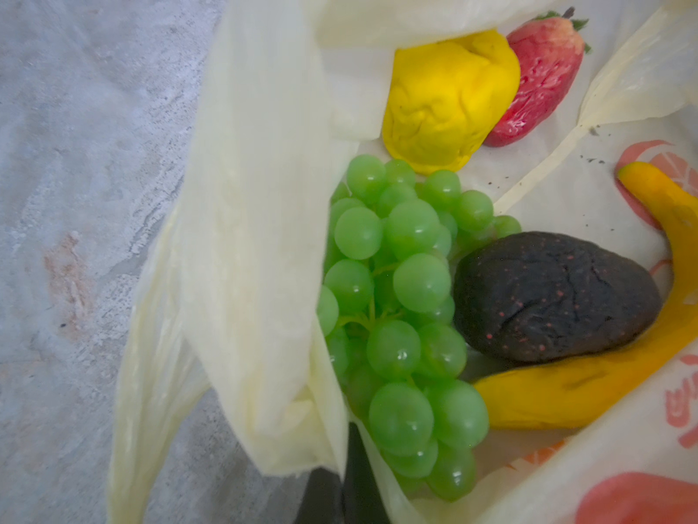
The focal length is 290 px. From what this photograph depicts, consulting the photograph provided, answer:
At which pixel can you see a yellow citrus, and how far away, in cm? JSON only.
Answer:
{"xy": [446, 100], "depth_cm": 13.6}

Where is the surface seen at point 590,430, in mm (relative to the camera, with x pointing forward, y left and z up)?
(102, -84, -55)

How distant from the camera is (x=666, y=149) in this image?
19.9 cm

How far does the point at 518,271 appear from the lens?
12.0cm

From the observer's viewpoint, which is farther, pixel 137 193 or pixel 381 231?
pixel 137 193

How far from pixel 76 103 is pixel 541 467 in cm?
30.9

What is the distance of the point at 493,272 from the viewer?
124mm

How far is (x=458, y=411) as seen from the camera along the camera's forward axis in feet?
0.303

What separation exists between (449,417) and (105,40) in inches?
12.29

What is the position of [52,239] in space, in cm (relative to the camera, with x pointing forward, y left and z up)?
(16.1, 16.4, 1.2)

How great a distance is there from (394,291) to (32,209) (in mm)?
210

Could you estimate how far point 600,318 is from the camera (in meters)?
0.117

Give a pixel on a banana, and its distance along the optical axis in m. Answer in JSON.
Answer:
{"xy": [681, 317], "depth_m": 0.134}

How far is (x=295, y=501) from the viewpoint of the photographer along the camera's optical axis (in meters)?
0.126

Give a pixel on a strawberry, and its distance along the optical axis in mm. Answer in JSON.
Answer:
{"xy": [535, 77], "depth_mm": 167}

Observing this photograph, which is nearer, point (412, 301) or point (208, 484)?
point (412, 301)

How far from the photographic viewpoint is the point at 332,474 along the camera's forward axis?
2.75 inches

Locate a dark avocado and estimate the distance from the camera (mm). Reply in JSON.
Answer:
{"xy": [554, 294], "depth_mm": 117}

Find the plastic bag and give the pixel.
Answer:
(250, 249)

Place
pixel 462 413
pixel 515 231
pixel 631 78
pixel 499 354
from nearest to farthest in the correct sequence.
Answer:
1. pixel 462 413
2. pixel 499 354
3. pixel 515 231
4. pixel 631 78

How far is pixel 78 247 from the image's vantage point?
0.526 feet

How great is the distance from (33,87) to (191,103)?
0.107 m
